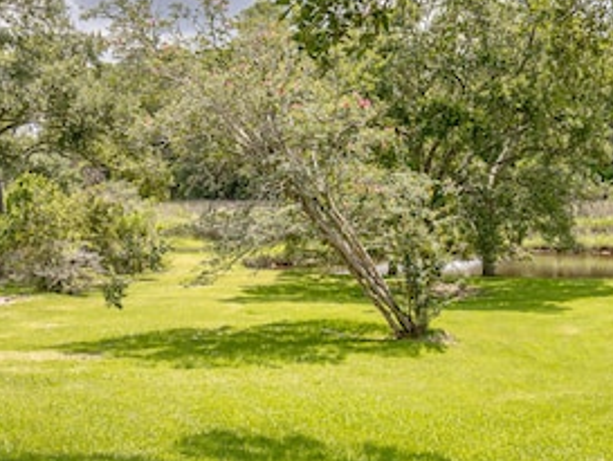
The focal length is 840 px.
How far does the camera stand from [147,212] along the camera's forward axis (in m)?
30.3

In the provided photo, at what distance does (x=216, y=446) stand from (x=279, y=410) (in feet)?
6.37

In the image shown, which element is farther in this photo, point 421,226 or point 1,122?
point 1,122

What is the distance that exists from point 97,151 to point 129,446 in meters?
22.2

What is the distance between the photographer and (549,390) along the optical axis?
12.8 m

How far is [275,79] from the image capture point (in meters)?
15.4

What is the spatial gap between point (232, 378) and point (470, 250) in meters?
15.1

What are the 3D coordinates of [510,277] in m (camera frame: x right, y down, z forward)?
(7.35, 1.72, 29.68)

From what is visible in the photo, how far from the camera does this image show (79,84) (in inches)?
1114

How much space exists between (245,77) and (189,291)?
41.9 ft

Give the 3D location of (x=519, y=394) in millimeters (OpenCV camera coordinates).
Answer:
(3199, 2446, 12483)

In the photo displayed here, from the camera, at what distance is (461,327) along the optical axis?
18.5m

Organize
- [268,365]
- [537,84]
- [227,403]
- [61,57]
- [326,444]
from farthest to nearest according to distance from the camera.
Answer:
1. [61,57]
2. [537,84]
3. [268,365]
4. [227,403]
5. [326,444]

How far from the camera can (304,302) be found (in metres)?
24.0

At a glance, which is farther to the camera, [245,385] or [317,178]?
[317,178]

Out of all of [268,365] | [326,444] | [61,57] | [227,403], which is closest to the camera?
[326,444]

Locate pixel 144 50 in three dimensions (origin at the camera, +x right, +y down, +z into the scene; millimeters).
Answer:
(-3047, -3479, 16541)

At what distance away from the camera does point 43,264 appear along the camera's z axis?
27.3 meters

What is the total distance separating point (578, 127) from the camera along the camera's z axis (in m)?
25.1

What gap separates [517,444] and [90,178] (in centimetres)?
2483

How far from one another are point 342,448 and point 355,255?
7.02 metres

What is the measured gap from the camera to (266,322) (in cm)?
2008

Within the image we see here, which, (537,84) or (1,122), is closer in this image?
(537,84)
